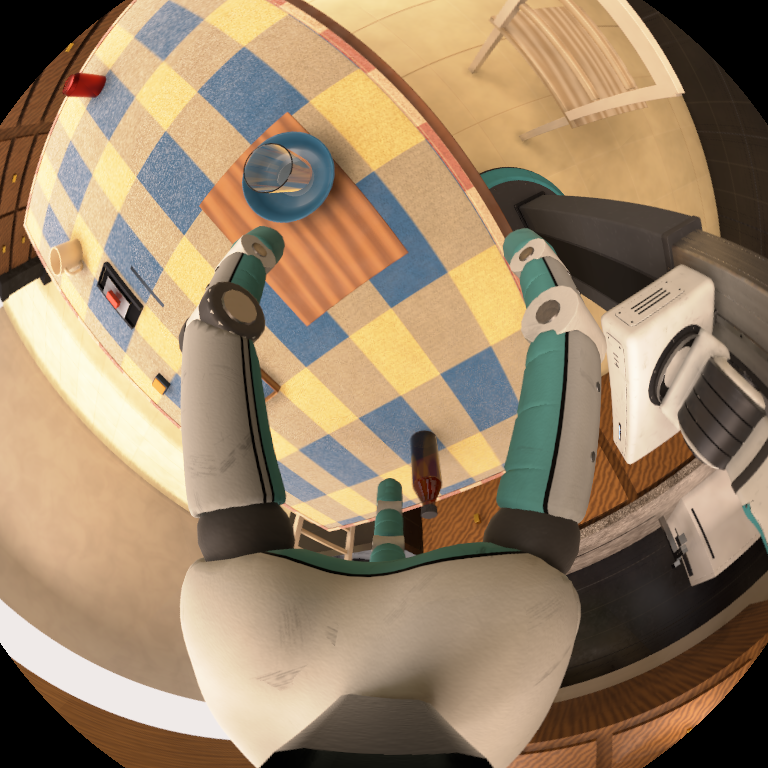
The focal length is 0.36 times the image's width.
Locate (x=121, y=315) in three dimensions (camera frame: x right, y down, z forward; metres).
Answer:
(-0.680, -0.177, 0.480)

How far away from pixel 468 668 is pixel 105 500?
4.21m

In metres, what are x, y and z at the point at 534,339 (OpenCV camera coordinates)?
(0.035, -0.010, 0.057)

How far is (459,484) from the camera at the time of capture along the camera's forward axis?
0.83 metres

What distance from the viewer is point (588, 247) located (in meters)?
0.50

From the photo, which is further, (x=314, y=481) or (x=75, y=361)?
(x=75, y=361)

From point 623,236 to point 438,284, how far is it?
39.9 cm

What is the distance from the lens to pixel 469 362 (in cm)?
56.4

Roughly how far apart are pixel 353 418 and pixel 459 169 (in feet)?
1.87

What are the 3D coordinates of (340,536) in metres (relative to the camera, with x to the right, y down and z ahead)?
(-0.300, 1.053, 1.716)

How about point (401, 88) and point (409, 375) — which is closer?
point (401, 88)

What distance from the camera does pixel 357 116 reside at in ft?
0.97

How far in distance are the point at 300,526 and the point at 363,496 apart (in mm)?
500

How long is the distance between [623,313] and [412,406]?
473 millimetres

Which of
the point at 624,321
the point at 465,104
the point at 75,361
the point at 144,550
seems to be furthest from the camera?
the point at 144,550

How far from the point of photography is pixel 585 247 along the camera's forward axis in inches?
20.15

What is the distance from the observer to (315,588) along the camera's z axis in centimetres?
3.3

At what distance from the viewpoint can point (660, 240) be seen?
9.67 inches

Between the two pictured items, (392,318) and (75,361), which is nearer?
(392,318)

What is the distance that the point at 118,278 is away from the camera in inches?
17.02

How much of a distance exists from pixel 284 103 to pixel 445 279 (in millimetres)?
436

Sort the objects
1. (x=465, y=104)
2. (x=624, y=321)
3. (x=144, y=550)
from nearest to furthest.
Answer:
(x=624, y=321) → (x=465, y=104) → (x=144, y=550)

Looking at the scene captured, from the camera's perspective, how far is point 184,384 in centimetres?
4.7
